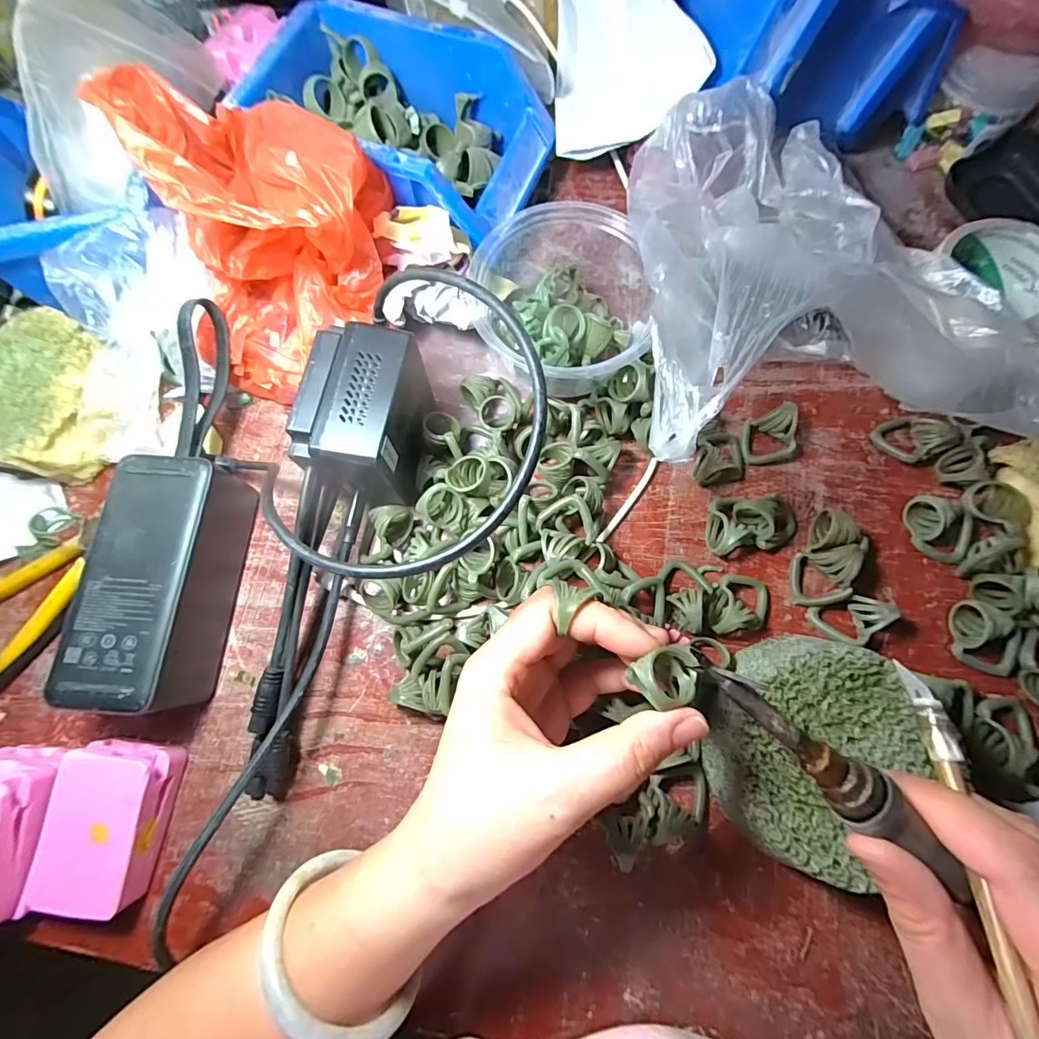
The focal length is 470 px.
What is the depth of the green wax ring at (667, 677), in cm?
18.3
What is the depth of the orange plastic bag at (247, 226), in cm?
26.5
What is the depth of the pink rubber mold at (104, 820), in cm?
23.9
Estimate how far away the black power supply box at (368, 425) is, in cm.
25.5
